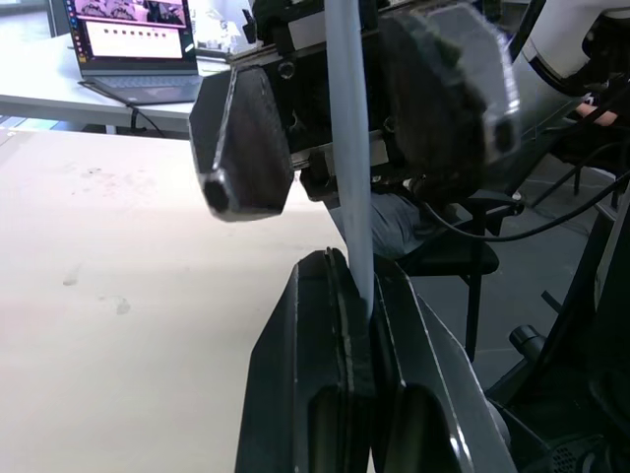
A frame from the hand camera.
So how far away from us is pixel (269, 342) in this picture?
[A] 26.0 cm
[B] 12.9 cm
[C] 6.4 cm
[C]
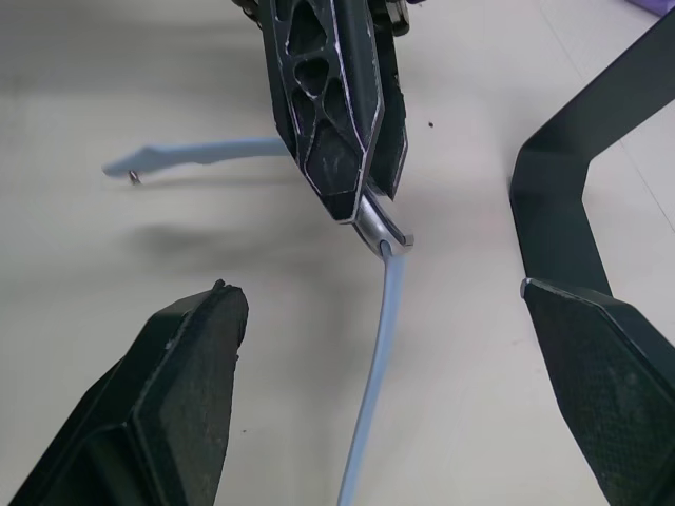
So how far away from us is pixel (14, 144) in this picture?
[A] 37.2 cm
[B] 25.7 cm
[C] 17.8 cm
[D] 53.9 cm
[C]
